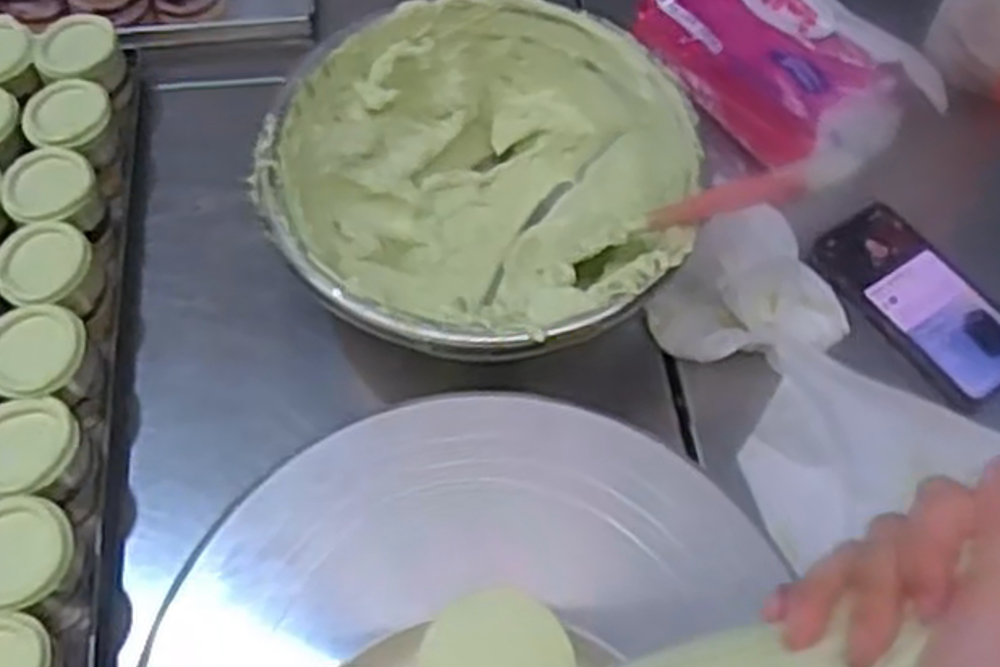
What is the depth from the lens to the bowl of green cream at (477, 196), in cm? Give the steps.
Edges: (250, 174), (701, 174)
Actual size across the line of sight ≈ 28.9 cm
Size in pixels = 701 − 250 = 451 px
Focal length ≈ 1100 px
Distance from the camera = focal length × actual size / size in pixels = 1100 × 28.9 / 451 = 70.5 cm
